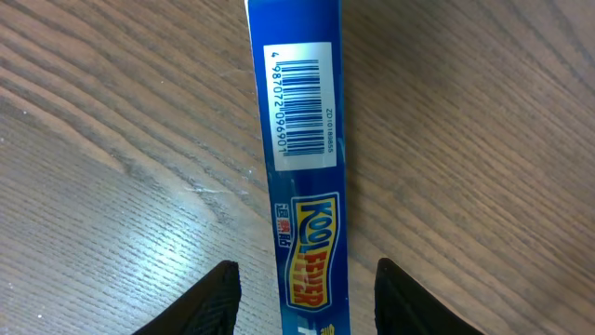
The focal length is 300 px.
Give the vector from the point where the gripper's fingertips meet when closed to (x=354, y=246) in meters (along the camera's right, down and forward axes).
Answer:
(0.037, 0.018, 0.107)

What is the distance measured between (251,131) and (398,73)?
10.0 centimetres

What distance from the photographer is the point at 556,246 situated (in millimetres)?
220

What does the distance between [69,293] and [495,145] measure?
0.29 m

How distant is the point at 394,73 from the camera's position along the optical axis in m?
0.19

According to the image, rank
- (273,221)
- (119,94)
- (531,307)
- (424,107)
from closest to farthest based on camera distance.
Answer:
(273,221) < (119,94) < (424,107) < (531,307)

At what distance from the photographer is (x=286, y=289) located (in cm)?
8.9

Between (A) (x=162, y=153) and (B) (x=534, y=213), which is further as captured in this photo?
(B) (x=534, y=213)

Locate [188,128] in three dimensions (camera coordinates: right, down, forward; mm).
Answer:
(-67, -24, 181)

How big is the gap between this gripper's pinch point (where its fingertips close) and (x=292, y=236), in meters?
0.02

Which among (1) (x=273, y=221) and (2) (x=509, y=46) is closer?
(1) (x=273, y=221)

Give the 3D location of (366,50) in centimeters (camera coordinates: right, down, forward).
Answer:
(4.1, -7.3, 18.7)

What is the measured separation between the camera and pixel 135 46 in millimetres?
172

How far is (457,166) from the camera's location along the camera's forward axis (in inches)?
8.01

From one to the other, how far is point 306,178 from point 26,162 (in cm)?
18.4

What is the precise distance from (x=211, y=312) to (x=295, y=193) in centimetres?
3.6

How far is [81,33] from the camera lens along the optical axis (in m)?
0.17

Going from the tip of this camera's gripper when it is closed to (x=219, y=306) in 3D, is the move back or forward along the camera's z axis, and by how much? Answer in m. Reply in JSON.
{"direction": "back", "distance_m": 0.019}

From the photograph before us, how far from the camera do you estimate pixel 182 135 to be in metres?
0.18

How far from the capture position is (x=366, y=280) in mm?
206

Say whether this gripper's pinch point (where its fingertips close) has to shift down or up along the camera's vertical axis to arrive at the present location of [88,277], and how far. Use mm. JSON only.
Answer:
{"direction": "down", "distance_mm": 34}

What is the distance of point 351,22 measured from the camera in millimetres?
184

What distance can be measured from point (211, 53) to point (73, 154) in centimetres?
10.0

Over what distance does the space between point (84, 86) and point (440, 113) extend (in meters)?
0.22

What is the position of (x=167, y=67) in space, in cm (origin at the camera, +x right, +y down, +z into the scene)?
(-7.8, -5.9, 17.5)

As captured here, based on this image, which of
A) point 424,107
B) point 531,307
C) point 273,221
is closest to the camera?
point 273,221
